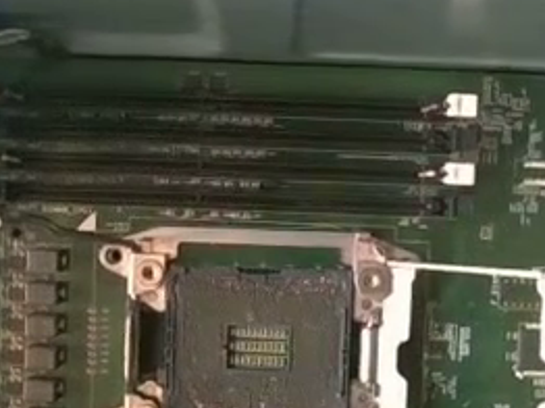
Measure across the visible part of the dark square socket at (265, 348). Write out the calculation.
Physical size ≈ 5.9 cm
Endpoints: (167, 347), (350, 350)
Size in pixels = sqrt((350 - 167)^2 + (350 - 347)^2) = 183 px
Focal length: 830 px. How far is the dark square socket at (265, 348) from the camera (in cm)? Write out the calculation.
Depth = focal length * physical size / size in pixels = 830 * 5.9 / 183 = 26.8 cm
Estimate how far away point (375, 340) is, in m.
0.259
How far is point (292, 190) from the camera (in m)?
0.265
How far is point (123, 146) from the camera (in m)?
0.266
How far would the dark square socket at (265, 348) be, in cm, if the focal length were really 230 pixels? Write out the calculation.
Depth = focal length * physical size / size in pixels = 230 * 5.9 / 183 = 7.4 cm
